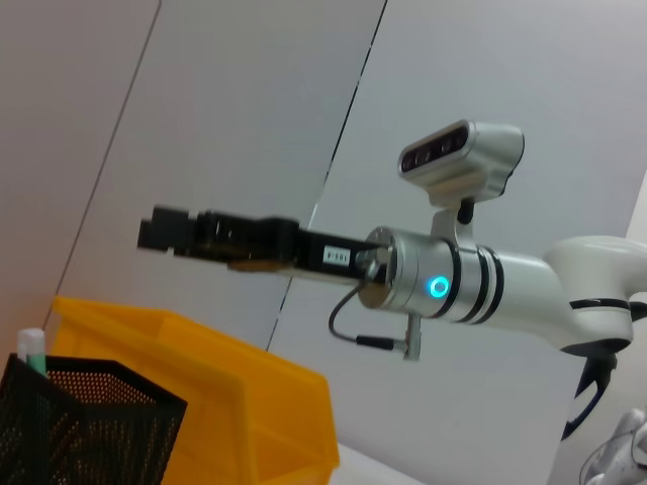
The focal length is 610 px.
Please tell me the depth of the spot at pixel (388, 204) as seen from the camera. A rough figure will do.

~87 centimetres.

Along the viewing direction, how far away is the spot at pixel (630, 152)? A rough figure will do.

~78 centimetres.

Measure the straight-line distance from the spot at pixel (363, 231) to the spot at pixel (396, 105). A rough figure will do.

~19 centimetres.

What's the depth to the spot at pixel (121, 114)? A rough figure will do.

~53 centimetres.

